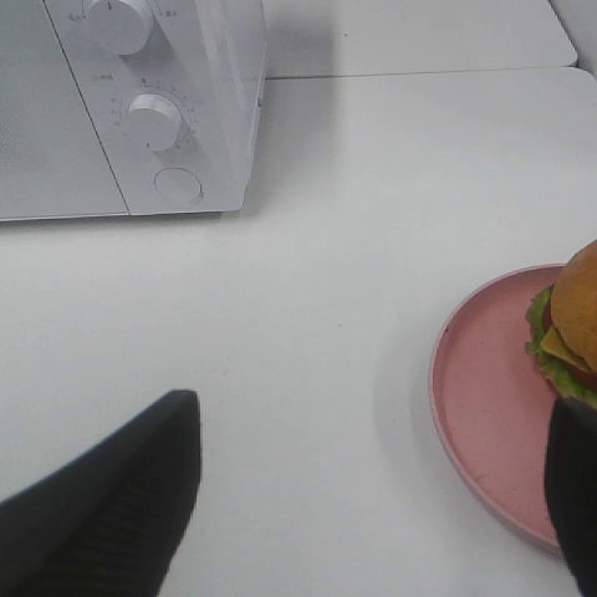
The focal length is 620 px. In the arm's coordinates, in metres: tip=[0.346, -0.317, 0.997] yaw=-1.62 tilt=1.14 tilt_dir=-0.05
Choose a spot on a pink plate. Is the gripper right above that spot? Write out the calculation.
Pink plate: pixel (491, 398)
Going straight down, the gripper lands: below the image
Error right in the image ≈ 0.078 m
Error up in the image ≈ 0.162 m
Image right, in the arm's axes = (cos(yaw), sin(yaw)) = (cos(-1.62), sin(-1.62)) = (-0.049, -0.999)
Image up, in the arm's axes = (-sin(yaw), cos(yaw)) = (0.999, -0.049)
Move = error right × image right + error up × image up = 0.078 × (-0.049, -0.999) + 0.162 × (0.999, -0.049) = (0.158, -0.086) m
Target = tip + move = (0.346, -0.317) + (0.158, -0.086) = (0.504, -0.403) m
Distance to move = √(0.158² + (-0.086)²) = 0.180 m
Lined up (within 0.02 m)? 0.180 ≥ 0.02, so no
